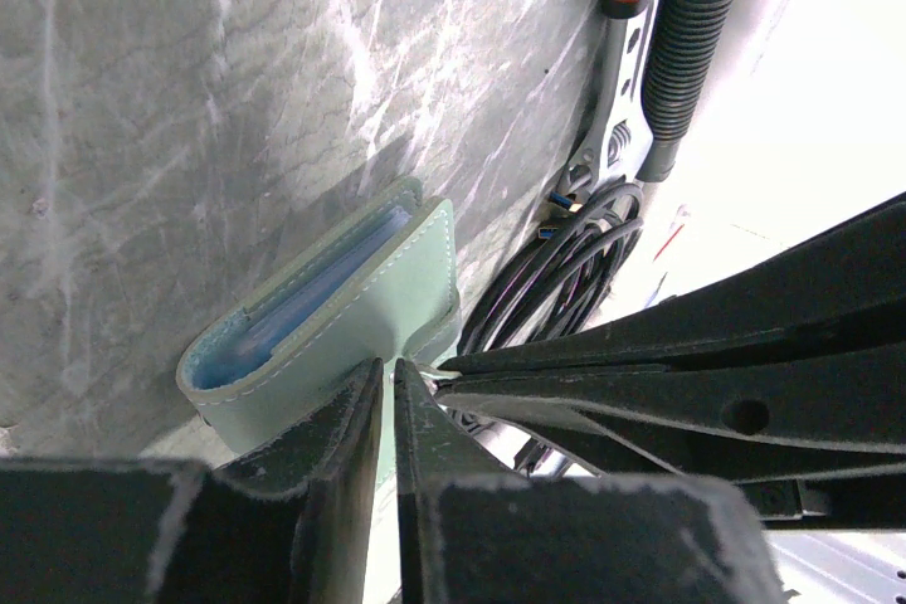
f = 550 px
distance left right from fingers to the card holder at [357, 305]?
left 0.5 centimetres
